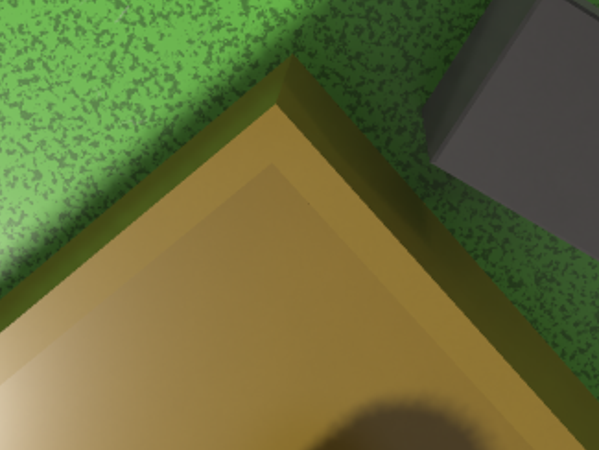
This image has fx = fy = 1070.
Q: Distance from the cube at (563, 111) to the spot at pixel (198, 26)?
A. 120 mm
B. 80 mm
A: B
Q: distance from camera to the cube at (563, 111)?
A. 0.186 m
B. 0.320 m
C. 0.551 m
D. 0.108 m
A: A
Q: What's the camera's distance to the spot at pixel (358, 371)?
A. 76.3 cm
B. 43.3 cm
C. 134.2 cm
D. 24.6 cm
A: D
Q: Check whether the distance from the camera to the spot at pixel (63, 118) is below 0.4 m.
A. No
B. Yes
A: B
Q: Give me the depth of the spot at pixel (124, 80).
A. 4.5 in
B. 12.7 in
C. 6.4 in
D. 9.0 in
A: D
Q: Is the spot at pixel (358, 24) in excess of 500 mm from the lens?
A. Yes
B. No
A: B
